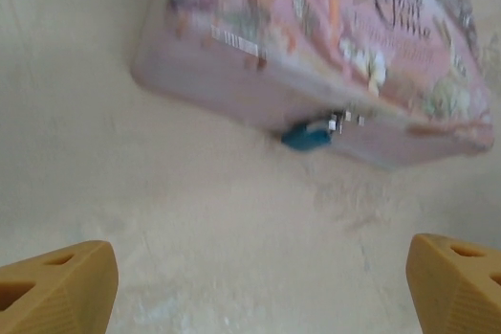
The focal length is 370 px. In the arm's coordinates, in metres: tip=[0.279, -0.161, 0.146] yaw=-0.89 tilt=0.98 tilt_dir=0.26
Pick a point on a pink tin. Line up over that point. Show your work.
Pink tin: at (304, 11)
Spot straight below the gripper: (128, 263)
Error right in the picture ≈ 0.057 m
Error up in the picture ≈ 0.129 m
Picture right, in the arm's axes = (cos(yaw), sin(yaw)) = (cos(-0.89), sin(-0.89)) = (0.629, -0.777)
Picture up, in the arm's axes = (-sin(yaw), cos(yaw)) = (0.777, 0.629)
Move = error right × picture right + error up × picture up = 0.057 × (0.629, -0.777) + 0.129 × (0.777, 0.629) = (0.136, 0.037) m
Target = tip + move = (0.279, -0.161) + (0.136, 0.037) = (0.415, -0.124) m
Distance to move = √(0.136² + 0.037²) = 0.141 m
Lined up before moving (within 0.02 m)? 0.141 ≥ 0.02, so no
